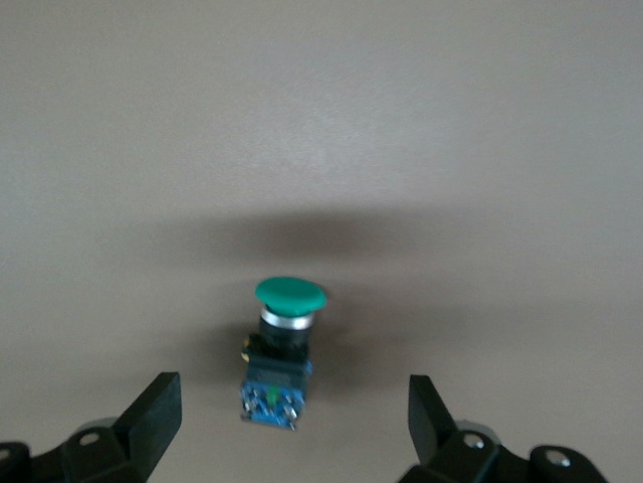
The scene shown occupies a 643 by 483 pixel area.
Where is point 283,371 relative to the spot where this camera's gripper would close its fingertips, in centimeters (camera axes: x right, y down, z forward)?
(-1.1, 0.9, 4.5)

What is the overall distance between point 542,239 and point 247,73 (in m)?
0.194

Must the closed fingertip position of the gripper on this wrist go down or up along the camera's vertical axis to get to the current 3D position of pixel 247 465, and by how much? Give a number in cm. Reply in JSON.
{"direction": "down", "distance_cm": 8.4}

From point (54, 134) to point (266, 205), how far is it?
0.129 metres

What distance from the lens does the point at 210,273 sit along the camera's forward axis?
23.2 centimetres

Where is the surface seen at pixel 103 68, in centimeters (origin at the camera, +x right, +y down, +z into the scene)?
(-12.4, -9.8, 21.6)

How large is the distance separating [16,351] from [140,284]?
0.092m

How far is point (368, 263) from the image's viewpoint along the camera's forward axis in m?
0.230

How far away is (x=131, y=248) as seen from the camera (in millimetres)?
230

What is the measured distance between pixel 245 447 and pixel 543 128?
0.263 meters

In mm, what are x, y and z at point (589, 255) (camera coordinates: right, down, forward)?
(156, 7, 227)

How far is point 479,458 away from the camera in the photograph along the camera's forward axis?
9.7cm

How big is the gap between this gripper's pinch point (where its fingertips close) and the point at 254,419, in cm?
7.0

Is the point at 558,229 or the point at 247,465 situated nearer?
the point at 558,229

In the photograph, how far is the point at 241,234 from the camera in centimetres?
22.8

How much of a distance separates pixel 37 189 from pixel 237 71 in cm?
13.6

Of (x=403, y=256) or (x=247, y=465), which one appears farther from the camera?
(x=247, y=465)

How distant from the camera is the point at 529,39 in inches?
8.32

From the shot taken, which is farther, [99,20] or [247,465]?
[247,465]

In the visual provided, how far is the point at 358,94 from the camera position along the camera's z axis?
21.6cm

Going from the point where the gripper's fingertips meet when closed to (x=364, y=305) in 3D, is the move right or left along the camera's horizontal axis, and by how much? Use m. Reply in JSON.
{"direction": "right", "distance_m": 0.035}

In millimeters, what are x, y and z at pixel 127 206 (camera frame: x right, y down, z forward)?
(-115, -21, 227)

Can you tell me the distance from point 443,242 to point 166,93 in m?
0.180

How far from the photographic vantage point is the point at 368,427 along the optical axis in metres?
0.244

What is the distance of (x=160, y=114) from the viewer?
0.219 meters
